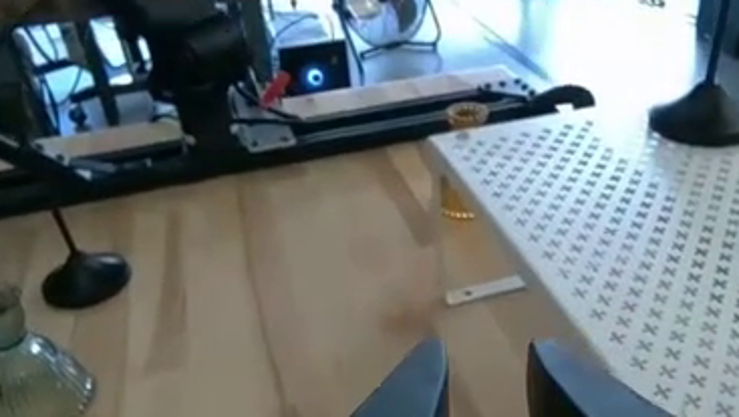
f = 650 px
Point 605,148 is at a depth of 0.409 meters.
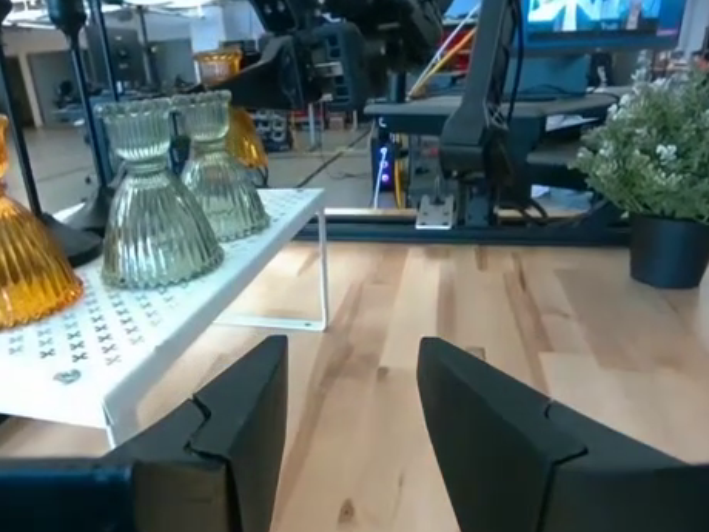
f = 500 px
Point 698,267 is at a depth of 0.555 meters.
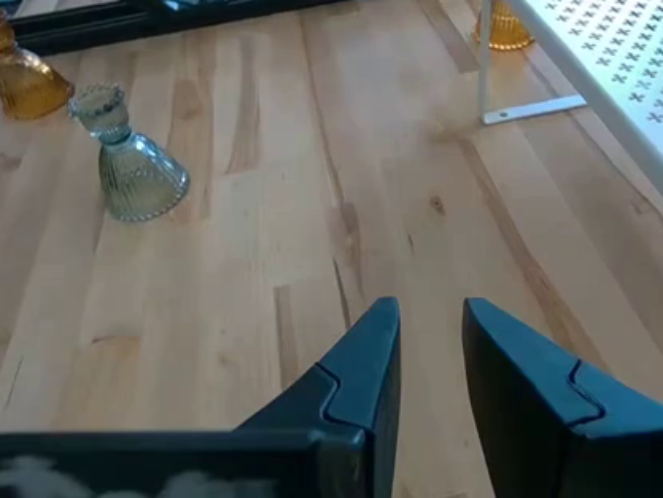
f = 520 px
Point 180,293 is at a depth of 0.375 meters.
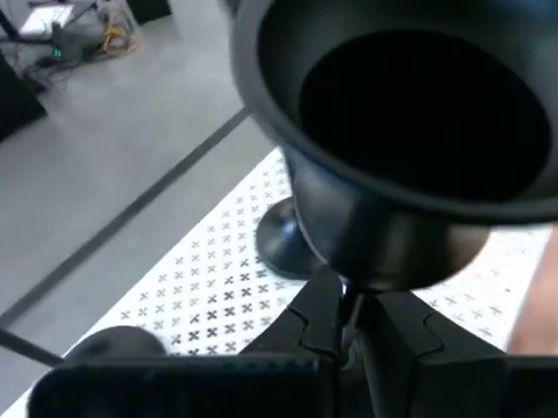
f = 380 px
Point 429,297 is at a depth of 0.224 meters.
